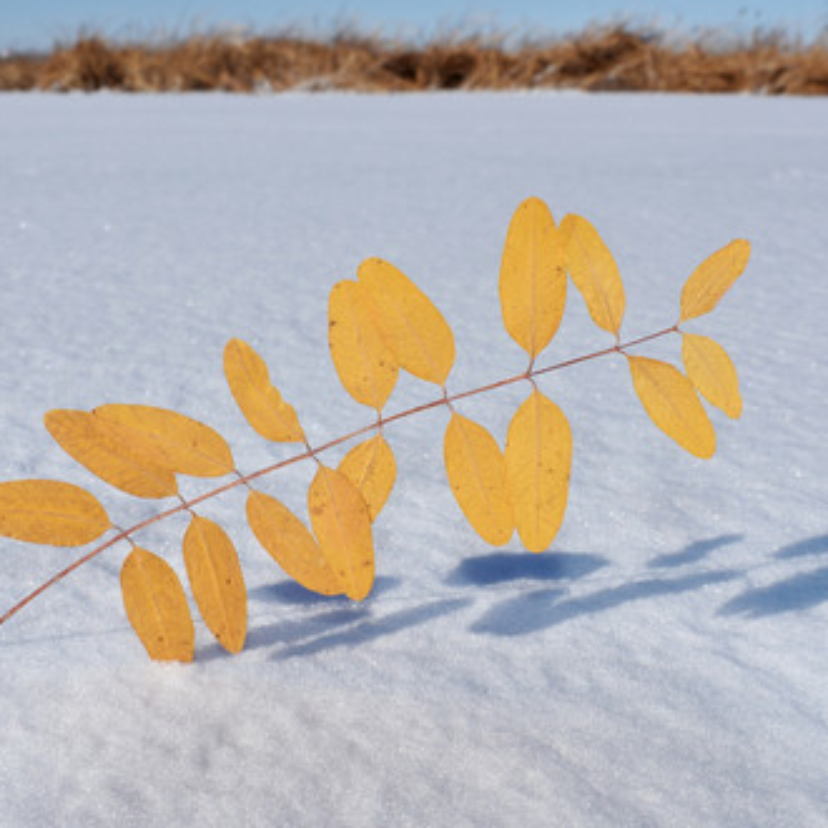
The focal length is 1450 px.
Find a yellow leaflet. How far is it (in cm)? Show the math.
Position in the image: (533, 277)
Opposite edges: (533, 199), (533, 357)
Span in pixels = 357 - 199 = 158 px
True span ≈ 4.1 cm
Depth = focal length * true span / span in pixels = 1450 * 4.1 / 158 = 37.6 cm
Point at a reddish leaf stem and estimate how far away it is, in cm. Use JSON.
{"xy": [294, 460], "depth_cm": 36.6}
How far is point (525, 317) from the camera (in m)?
0.385
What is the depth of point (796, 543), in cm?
48.4
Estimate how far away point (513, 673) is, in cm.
40.5
